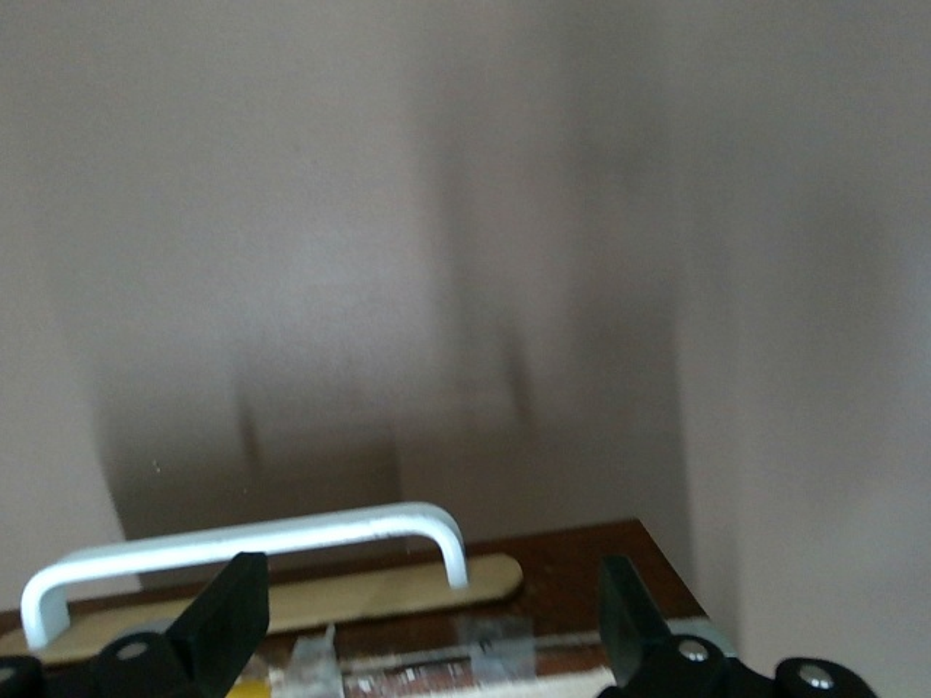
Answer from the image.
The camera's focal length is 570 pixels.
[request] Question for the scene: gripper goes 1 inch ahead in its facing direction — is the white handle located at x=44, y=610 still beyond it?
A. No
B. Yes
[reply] B
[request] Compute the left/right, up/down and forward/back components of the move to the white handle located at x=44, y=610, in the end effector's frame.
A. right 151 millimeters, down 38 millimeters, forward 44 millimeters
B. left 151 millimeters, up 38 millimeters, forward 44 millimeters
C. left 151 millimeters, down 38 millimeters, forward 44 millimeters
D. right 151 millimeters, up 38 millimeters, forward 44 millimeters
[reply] C
